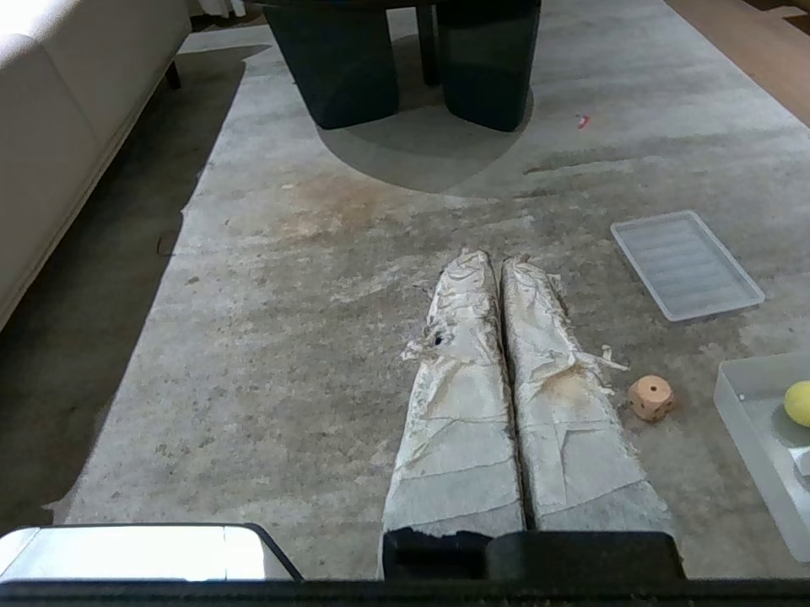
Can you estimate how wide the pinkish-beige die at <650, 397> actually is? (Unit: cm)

6.6

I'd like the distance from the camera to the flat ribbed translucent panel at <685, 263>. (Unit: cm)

103.6

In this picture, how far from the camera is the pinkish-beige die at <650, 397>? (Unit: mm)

790

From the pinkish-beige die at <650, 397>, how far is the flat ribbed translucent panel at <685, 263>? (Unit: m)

0.365

